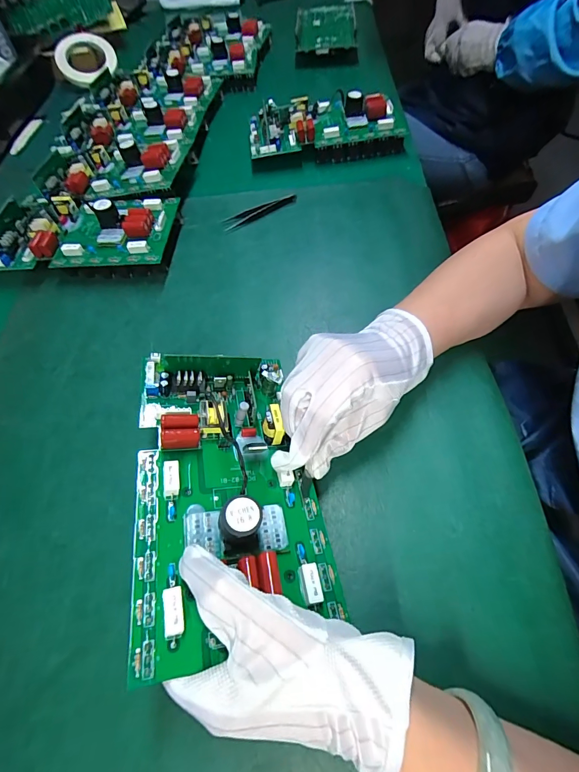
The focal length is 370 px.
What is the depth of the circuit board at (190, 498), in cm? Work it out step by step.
Edge pixels: (206, 356), (194, 674)
Actual span across the view ≈ 22.8 cm
Span in pixels = √((206 - 194)² + (674 - 356)²) = 318 px
Distance = focal length · actual span / span in pixels = 370 · 22.8 / 318 = 26.5 cm
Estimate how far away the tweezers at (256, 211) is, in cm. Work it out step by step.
Edge pixels: (224, 228), (296, 195)
Actual span across the view ≈ 10.7 cm
Span in pixels = √((296 - 224)² + (228 - 195)²) = 79 px
Distance = focal length · actual span / span in pixels = 370 · 10.7 / 79 = 50.1 cm
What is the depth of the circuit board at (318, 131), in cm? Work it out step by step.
Edge pixels: (249, 140), (404, 125)
Actual span across the view ≈ 23.8 cm
Span in pixels = √((404 - 249)² + (140 - 125)²) = 156 px
Distance = focal length · actual span / span in pixels = 370 · 23.8 / 156 = 56.4 cm
